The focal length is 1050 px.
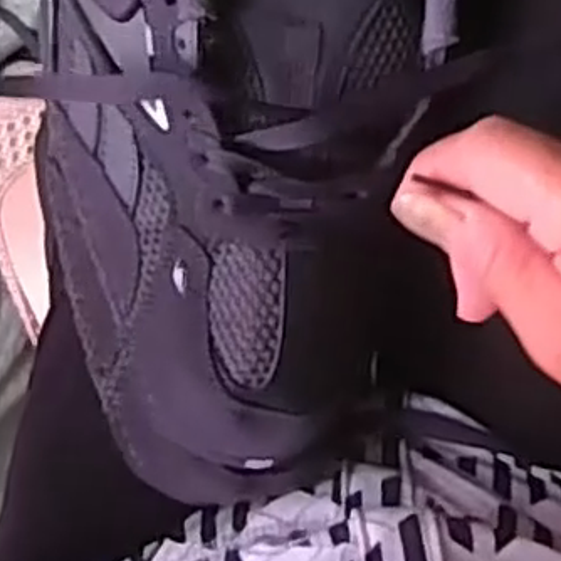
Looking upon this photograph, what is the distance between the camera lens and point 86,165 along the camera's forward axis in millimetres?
353

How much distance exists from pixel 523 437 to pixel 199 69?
0.182 meters

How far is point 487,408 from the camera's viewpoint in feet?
1.294

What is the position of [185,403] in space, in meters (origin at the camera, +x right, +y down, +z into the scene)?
(-0.031, 0.040, 0.343)

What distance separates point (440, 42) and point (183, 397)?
0.138m

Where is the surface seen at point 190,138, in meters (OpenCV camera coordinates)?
(-0.028, -0.043, 0.320)

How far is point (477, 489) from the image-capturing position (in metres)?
0.381

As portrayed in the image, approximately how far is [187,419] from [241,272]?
0.052m

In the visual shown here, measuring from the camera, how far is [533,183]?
279mm

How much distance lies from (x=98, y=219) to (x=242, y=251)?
0.056 meters

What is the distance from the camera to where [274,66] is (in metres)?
0.316

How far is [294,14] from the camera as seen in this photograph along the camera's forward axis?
1.026 feet

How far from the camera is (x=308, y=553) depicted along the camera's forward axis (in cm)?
33.1

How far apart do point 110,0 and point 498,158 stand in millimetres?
125

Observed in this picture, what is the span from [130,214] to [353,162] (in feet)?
0.245

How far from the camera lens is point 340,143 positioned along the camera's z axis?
0.332 m

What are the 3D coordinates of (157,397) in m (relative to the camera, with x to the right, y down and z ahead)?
(-0.041, 0.038, 0.350)

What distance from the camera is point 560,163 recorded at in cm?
27.7
